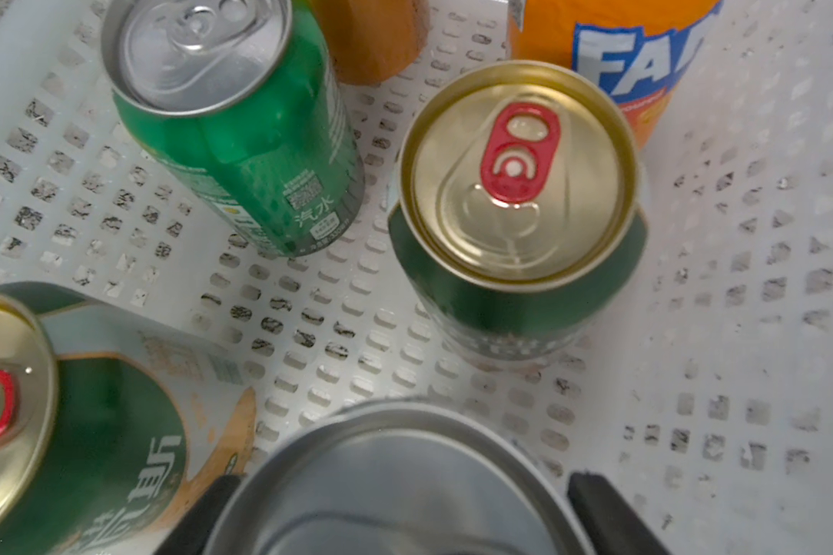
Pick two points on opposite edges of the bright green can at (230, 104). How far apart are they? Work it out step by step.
Real span ≈ 5.8 cm
Opposite edges: (134, 138), (333, 68)
Span in the image = √((333 − 134)² + (138 − 68)²) = 211 px
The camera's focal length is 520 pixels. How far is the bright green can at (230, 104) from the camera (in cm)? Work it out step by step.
Depth = focal length × real span / span in the image = 520 × 5.8 / 211 = 14.3 cm
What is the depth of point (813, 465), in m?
0.116
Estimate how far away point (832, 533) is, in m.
0.106
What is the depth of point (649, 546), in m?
0.076
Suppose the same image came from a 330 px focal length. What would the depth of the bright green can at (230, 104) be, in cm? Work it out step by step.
Depth = focal length × real span / span in the image = 330 × 5.8 / 211 = 9.1 cm
